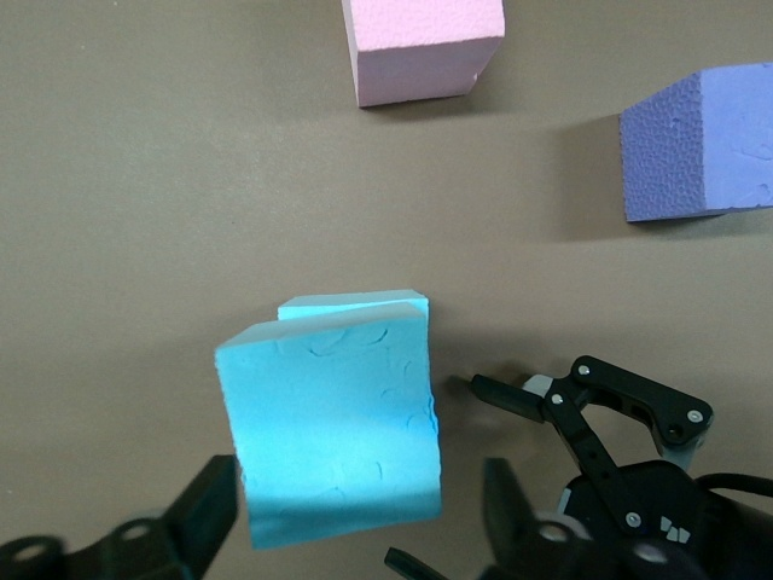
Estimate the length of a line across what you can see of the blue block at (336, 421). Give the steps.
True size ≈ 5.5 cm
Opposite edges: (234, 441), (433, 404)
Apparent size = √((433 - 234)² + (441 - 404)²) = 202 px
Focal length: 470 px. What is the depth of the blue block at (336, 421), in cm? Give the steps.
Distance = focal length × true size / apparent size = 470 × 5.5 / 202 = 12.8 cm
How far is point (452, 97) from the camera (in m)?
0.244
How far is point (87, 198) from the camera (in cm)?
23.6
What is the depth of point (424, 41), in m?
0.179
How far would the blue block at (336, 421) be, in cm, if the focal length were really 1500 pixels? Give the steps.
Distance = focal length × true size / apparent size = 1500 × 5.5 / 202 = 40.8 cm
